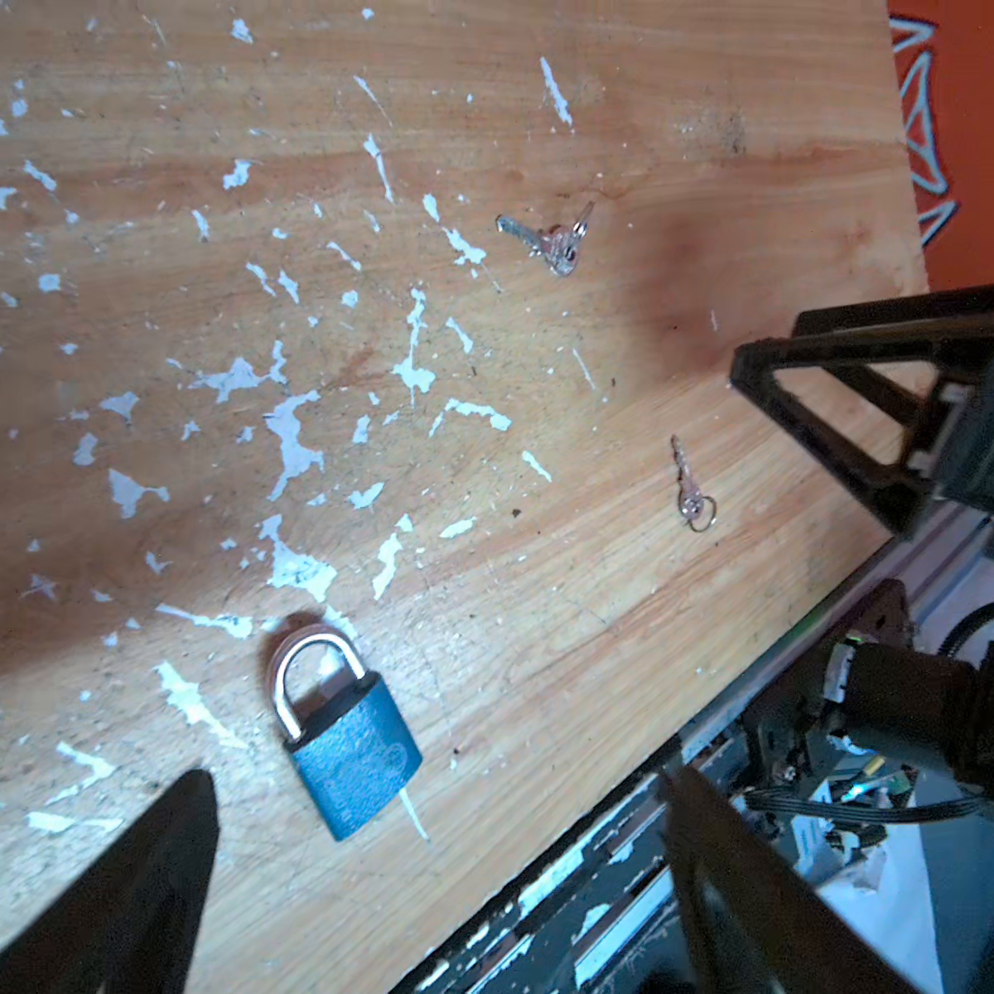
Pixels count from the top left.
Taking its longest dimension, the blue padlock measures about 63 mm.
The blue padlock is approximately 36 mm in width.
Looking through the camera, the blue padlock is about 183 mm away.
